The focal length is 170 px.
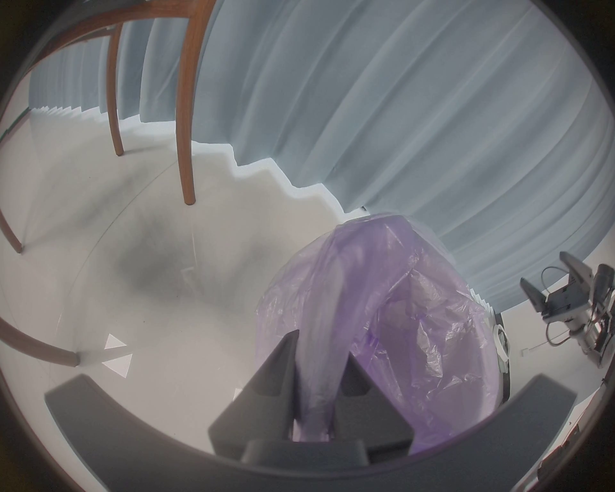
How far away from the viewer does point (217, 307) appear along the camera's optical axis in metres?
0.277

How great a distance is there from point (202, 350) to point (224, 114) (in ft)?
1.938

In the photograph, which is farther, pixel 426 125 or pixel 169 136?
pixel 169 136

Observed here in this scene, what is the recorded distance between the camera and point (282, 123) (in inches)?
17.00

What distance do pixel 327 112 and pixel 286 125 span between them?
15.4 centimetres

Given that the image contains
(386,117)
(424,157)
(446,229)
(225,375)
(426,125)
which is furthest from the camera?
(446,229)

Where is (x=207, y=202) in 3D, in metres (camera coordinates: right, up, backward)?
(-0.251, 0.112, -0.376)

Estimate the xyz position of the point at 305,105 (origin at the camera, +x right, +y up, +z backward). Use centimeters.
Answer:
(-0.2, 40.1, -38.2)

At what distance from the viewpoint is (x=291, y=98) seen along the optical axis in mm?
368

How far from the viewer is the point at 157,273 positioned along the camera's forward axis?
250mm

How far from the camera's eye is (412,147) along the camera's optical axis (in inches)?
13.65

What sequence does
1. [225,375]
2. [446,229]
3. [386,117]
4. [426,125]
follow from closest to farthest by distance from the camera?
[225,375], [426,125], [386,117], [446,229]

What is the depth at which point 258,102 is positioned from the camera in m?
0.320

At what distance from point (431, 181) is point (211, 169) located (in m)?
0.688

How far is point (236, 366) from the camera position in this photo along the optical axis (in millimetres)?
240

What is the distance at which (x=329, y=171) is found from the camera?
55.7cm

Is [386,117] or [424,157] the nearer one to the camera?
[386,117]

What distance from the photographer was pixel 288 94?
13.69 inches

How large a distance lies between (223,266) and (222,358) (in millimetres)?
176

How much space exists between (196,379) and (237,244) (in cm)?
28.0

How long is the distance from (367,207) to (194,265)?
61.4 cm

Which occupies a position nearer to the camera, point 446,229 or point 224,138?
point 224,138

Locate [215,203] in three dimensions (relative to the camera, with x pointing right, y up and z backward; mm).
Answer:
(-232, 111, -386)
